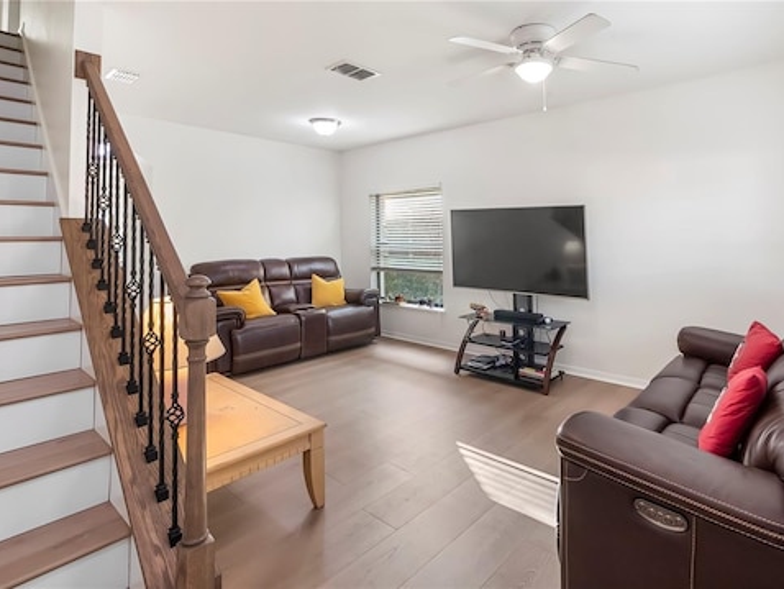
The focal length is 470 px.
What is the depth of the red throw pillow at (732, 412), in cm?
157.2
